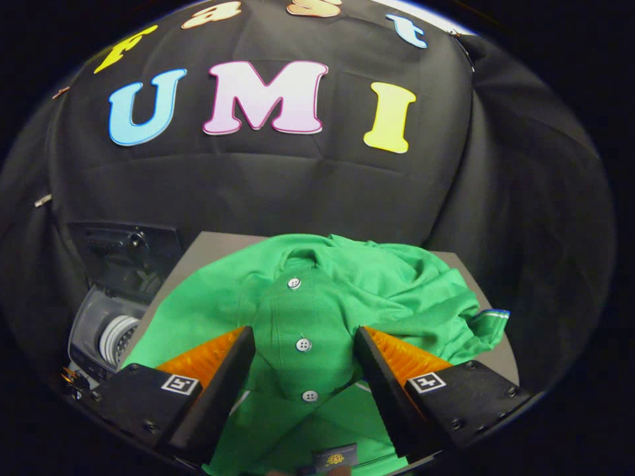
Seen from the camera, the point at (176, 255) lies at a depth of 12 inches.
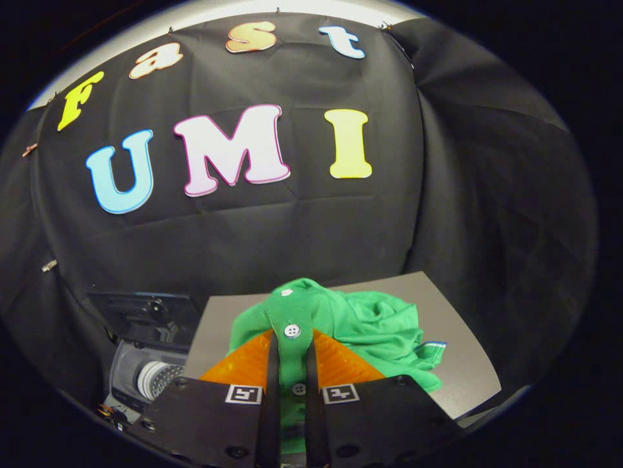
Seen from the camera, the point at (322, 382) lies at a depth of 3 inches.
